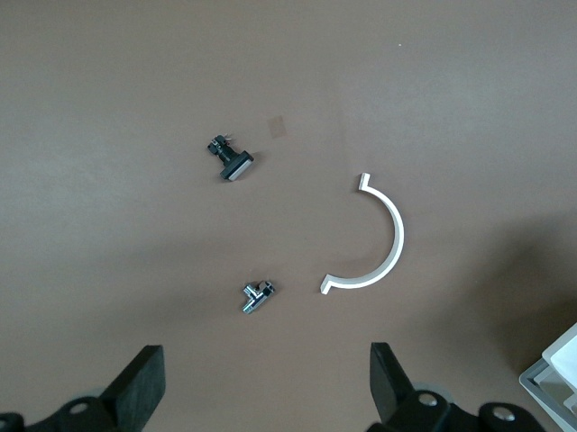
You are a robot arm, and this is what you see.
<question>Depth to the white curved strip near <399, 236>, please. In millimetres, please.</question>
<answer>532 millimetres</answer>
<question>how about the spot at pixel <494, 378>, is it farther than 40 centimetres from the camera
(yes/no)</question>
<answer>yes</answer>
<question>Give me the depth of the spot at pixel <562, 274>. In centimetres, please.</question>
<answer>55.6 centimetres</answer>
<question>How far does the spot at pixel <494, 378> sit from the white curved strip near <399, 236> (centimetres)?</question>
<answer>30.1 centimetres</answer>
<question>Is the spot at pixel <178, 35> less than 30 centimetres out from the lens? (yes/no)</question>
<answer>no</answer>
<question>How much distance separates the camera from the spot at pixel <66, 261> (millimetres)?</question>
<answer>552 millimetres</answer>
